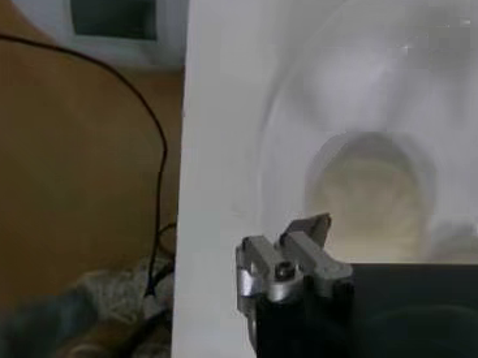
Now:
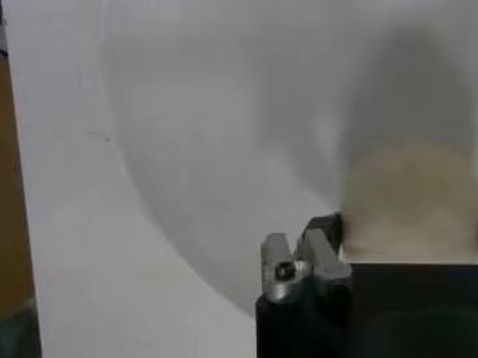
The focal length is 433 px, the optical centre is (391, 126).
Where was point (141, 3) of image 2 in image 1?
[291, 120]
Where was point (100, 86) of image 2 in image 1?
[245, 173]
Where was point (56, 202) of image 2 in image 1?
[198, 258]
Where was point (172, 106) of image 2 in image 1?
[300, 199]
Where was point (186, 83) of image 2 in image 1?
[313, 183]
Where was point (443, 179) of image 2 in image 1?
out of view
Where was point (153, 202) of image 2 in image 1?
hidden
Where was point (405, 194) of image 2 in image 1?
out of view
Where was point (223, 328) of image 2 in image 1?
out of view
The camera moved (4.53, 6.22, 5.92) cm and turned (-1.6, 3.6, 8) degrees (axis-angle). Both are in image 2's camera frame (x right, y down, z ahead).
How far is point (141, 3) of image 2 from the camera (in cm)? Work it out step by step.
Same point in image 1: (291, 120)
Lens distortion: small
With the camera's turn undone = (291, 120) rotated by (1.6, -3.6, -8) degrees = (261, 124)
Disparity in y = 124 - 3 = 121 px
Pixels from centre = 124 - 126 = -2 px
Depth = (focal length × move down - pixels from centre × move ahead) / disparity = (433 × 6.22 - (-2) × 5.92) / 121 = (2693.26 - (-11.84)) / 121 = 2705.1 / 121 = 22.4 cm
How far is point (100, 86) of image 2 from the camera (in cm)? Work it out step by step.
Same point in image 1: (245, 173)
Lens distortion: small
With the camera's turn undone = (245, 173) rotated by (1.6, -3.6, -8) degrees = (222, 184)
Disparity in x = 222 - 100 = 122 px
Pixels from centre = 222 - 391 = -169 px
Depth = (focal length × move right - pixels from centre × move ahead) / disparity = (433 × 4.53 - (-169) × 5.92) / 122 = (1961.49 - (-1000.48)) / 122 = 2961.97 / 122 = 24.3 cm
